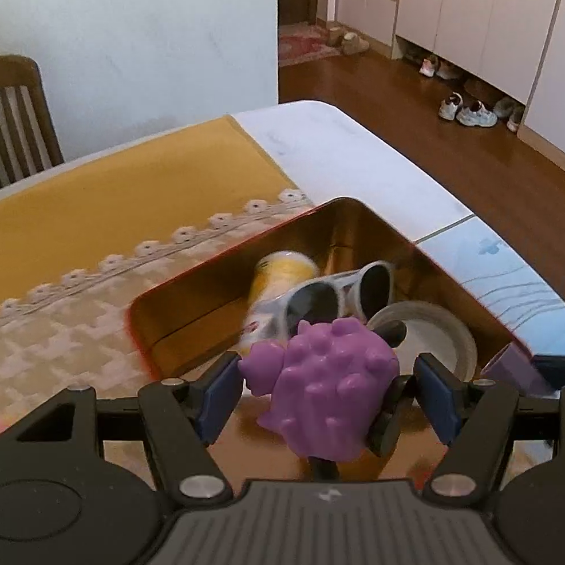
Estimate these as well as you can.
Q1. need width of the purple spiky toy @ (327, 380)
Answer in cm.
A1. Edge to edge, the purple spiky toy @ (327, 380) spans 4.1 centimeters.

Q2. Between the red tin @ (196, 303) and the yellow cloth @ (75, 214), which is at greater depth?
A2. Checking the red tin @ (196, 303) against the yellow cloth @ (75, 214), the farther from the camera turns out to be the yellow cloth.

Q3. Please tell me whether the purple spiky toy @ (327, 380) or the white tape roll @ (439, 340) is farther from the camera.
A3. Comparing how far the purple spiky toy @ (327, 380) and the white tape roll @ (439, 340) are from the camera, the farther is the white tape roll.

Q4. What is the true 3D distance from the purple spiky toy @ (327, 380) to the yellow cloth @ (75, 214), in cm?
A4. The distance separating the purple spiky toy @ (327, 380) and the yellow cloth @ (75, 214) is roughly 35.1 centimeters.

